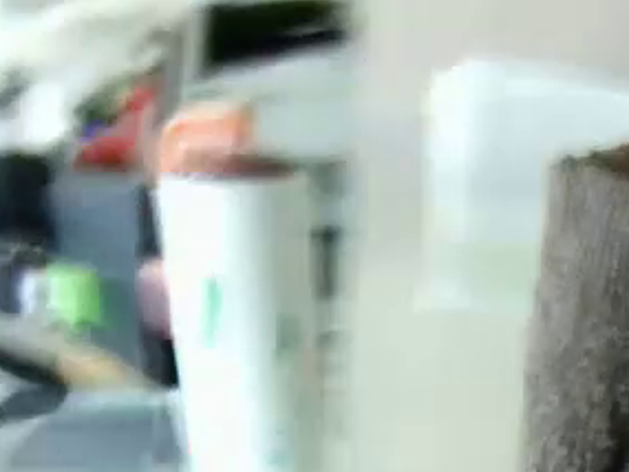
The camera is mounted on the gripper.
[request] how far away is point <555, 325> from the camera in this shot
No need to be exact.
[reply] 5 inches
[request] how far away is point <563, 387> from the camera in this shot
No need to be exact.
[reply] 5 inches
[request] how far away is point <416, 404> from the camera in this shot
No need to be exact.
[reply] 24 inches
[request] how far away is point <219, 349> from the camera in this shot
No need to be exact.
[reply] 9 inches
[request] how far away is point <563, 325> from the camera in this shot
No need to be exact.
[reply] 5 inches
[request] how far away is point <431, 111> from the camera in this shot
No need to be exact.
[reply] 23 inches
